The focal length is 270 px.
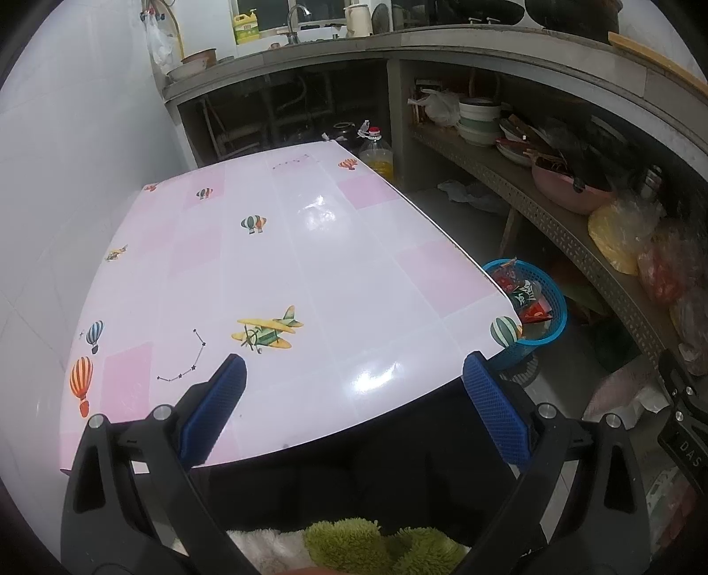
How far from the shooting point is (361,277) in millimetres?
279

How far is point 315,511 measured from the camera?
15.8 cm

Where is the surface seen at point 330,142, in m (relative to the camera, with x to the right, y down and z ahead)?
(-0.061, -0.334, 0.590)

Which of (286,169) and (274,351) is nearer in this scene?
(274,351)

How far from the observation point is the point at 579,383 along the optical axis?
55.8 centimetres

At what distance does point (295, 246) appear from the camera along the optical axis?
1.070 ft

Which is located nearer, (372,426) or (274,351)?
(372,426)

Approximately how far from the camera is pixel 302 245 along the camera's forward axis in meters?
0.325

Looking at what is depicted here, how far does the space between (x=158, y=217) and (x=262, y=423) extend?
489 mm

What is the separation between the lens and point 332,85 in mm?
1239

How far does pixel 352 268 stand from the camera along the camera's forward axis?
0.952 feet

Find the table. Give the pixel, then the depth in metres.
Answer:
(310, 248), 0.321 metres

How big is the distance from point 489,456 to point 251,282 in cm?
29.6

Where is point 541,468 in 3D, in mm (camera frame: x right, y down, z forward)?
(44, 44, 41)

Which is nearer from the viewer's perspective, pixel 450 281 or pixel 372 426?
pixel 372 426

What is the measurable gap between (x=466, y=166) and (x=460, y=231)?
1.051ft

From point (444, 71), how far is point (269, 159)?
0.906 m

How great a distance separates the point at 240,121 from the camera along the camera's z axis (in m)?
1.371
